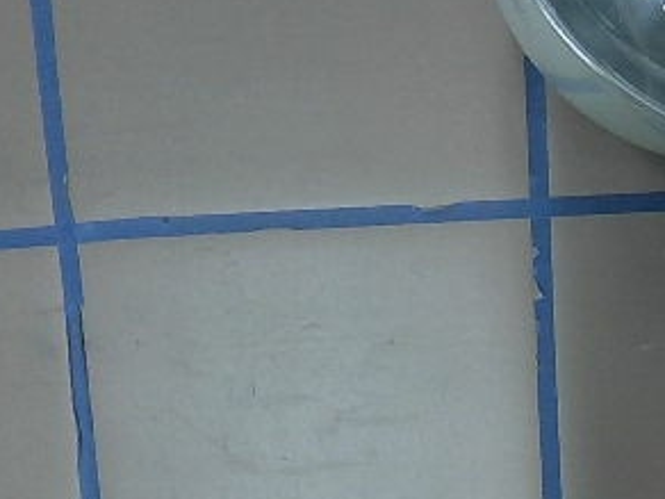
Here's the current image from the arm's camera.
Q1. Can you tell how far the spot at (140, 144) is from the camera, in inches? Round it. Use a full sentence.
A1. From the lens, the spot at (140, 144) is about 22 inches away.

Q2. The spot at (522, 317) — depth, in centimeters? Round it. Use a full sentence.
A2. Along the camera's viewing axis, the spot at (522, 317) is 53 centimeters out.

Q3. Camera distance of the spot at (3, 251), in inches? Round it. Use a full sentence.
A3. The camera sees the spot at (3, 251) at a depth of 23 inches.

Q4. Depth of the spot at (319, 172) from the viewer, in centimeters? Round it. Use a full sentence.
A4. The spot at (319, 172) sits 54 centimeters from the camera.

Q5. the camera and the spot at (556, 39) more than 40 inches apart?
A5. no

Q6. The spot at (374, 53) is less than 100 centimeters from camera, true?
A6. yes

